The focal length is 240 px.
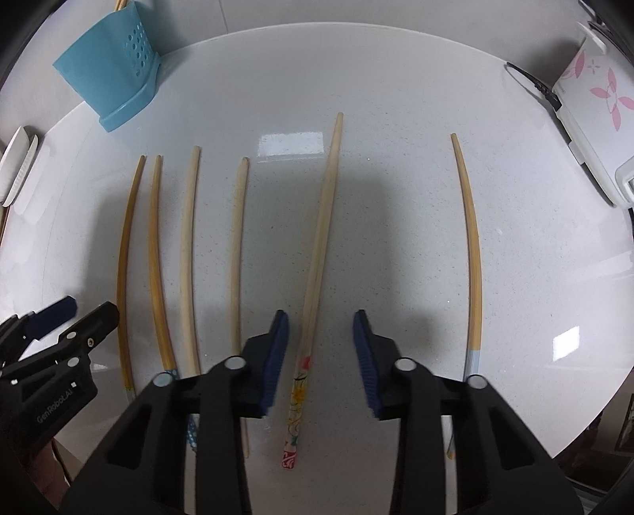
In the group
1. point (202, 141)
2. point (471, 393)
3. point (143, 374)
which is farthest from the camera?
point (202, 141)

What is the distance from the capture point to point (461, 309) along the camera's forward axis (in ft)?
0.428

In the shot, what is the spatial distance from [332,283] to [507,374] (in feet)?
0.462

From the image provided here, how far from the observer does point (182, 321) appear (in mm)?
127

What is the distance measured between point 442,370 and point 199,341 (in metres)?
0.145

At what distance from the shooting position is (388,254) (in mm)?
139

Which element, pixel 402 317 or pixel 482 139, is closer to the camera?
pixel 402 317

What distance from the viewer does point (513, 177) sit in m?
0.156

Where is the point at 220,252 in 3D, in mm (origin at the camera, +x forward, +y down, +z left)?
(138, -4, 62)

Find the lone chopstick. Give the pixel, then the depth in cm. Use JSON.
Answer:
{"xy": [470, 242], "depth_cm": 14.1}

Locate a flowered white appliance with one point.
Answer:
(594, 103)

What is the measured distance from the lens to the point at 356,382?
121 millimetres

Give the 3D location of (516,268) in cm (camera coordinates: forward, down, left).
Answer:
(13.7, 0.7, -14.1)

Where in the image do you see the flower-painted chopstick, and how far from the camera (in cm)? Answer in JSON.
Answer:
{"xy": [317, 269], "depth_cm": 13.6}

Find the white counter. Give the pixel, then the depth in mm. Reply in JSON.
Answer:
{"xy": [396, 99], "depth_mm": 172}

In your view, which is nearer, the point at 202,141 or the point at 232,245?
the point at 232,245

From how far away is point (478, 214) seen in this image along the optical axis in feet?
0.479

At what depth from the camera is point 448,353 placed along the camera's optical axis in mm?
124

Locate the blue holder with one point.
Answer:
(109, 77)

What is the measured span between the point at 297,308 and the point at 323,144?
0.111 metres

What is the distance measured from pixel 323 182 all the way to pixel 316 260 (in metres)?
0.051

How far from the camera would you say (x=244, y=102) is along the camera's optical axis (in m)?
0.171
